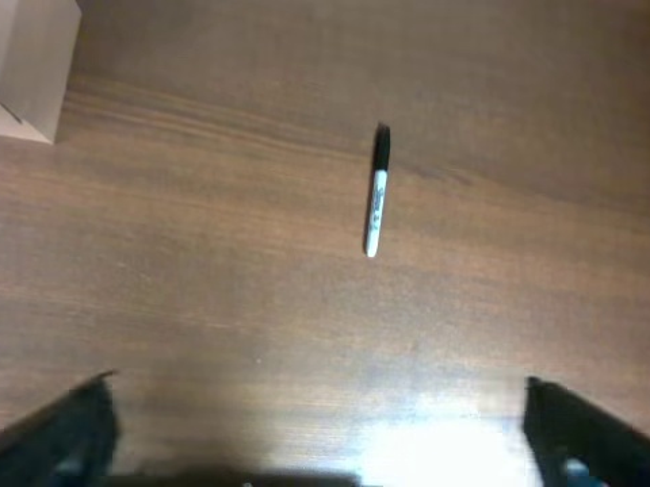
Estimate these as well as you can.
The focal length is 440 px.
(1) How far away does the spot at pixel (440, 286) sit from the point where this was shot in cm? Answer in a sentence.
Solution: The spot at pixel (440, 286) lies at roughly 45 cm from the camera.
(2) need distance the spot at pixel (194, 145) to the spot at pixel (404, 137)
(Unit: cm) Answer in a sentence.
Solution: The distance from the spot at pixel (194, 145) to the spot at pixel (404, 137) is 22 cm.
(3) Any idea how far the spot at pixel (509, 287) is from the black marker located at (378, 192) in cm? Answer in a sentence.
Solution: A straight line from the spot at pixel (509, 287) to the black marker located at (378, 192) would be 18 cm long.
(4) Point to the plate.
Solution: I'd need a view that shows the plate, and this one doesn't.
